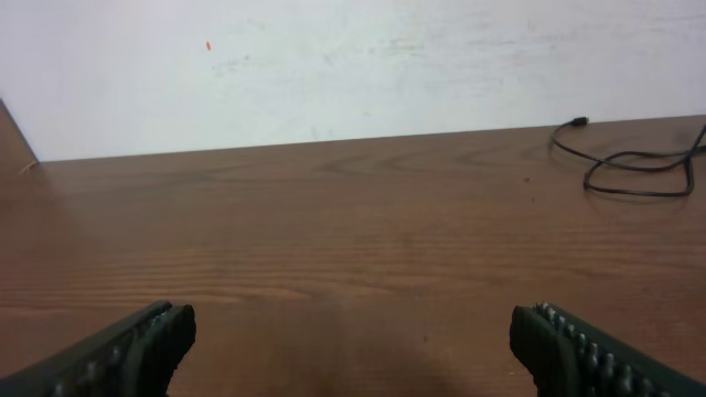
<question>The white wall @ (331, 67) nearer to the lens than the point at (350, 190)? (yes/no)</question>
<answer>No.</answer>
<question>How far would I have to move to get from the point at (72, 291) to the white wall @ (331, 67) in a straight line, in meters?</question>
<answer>Just about 0.429 meters.</answer>
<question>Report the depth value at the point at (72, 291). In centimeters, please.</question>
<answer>34.6 centimeters, roughly.</answer>
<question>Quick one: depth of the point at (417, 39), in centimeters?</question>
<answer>About 53.3 centimeters from the camera.</answer>
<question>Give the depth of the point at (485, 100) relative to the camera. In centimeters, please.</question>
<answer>Close to 58.6 centimeters.</answer>
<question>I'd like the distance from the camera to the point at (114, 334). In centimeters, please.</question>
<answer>It's roughly 7.1 centimeters from the lens.</answer>
